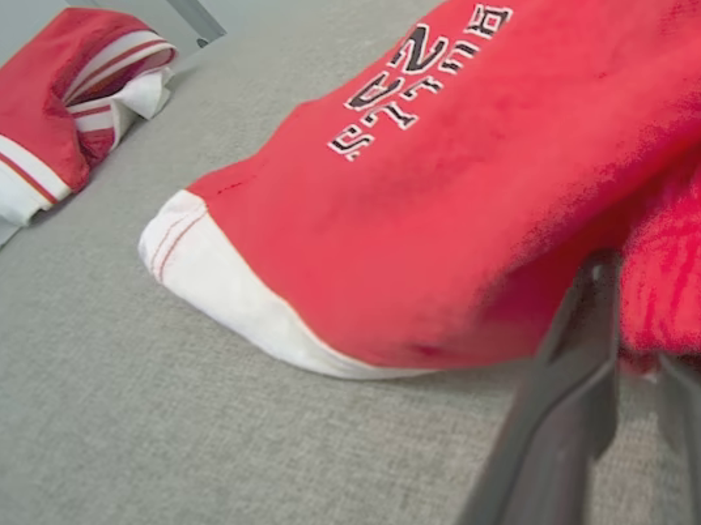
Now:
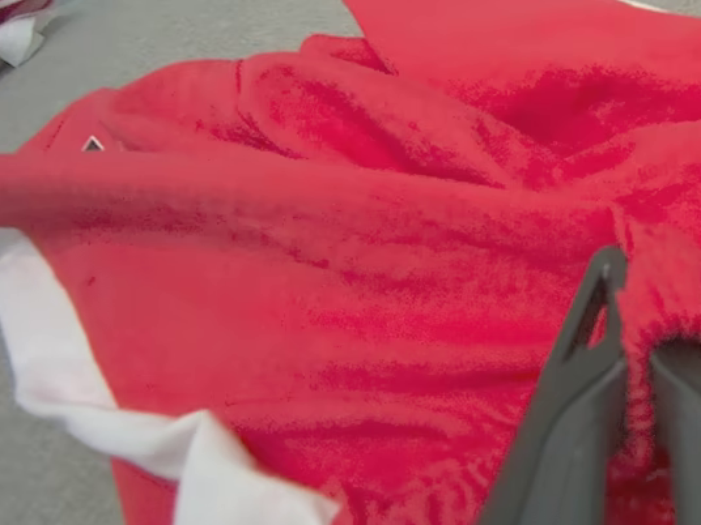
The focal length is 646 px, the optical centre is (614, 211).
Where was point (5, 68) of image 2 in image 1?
[139, 121]
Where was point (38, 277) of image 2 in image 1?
[256, 287]
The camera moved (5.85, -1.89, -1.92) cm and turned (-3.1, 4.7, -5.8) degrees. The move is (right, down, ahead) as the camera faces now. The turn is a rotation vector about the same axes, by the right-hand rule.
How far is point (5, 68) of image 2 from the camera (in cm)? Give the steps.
Same point in image 1: (139, 121)
Lens distortion: too large to triangulate
Depth by eye ≈ 39.7 cm
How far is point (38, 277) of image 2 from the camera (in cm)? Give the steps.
Same point in image 1: (256, 287)
Lens distortion: too large to triangulate
Depth by eye ≈ 18.8 cm
